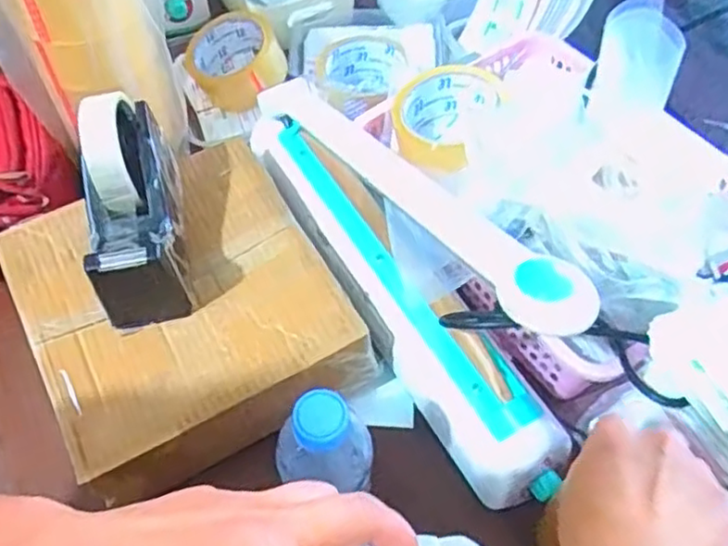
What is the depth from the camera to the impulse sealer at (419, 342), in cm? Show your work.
Edges: (275, 87), (534, 492)
True span across the line of sight ≈ 37.0 cm
Span in the image = sqrt((534 - 275)^2 + (492 - 87)^2) = 481 px
Focal length ≈ 660 px
Distance = focal length * true span / span in the image = 660 * 37.0 / 481 = 50.8 cm
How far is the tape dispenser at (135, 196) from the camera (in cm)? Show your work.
Edges: (117, 91), (141, 326)
True span across the line of sight ≈ 17.5 cm
Span in the image = sqrt((141 - 117)^2 + (326 - 91)^2) = 236 px
Distance = focal length * true span / span in the image = 660 * 17.5 / 236 = 48.9 cm
